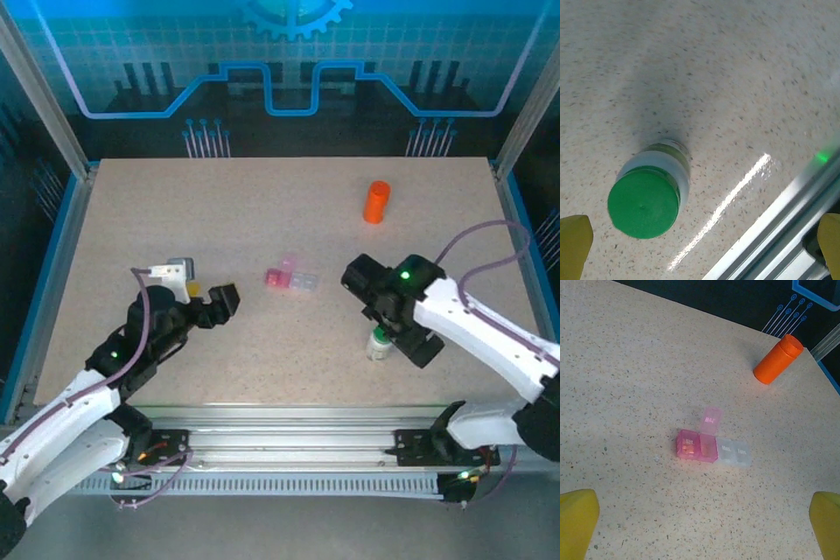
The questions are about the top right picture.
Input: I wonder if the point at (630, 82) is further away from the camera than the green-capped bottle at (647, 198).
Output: yes
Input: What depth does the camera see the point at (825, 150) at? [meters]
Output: 0.232 meters
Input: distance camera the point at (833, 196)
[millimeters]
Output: 237 millimeters
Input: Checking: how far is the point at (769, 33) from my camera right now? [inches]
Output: 8.5 inches
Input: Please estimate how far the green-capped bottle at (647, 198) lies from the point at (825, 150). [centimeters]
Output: 19.3 centimeters
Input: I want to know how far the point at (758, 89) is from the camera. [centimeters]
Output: 22.3 centimeters
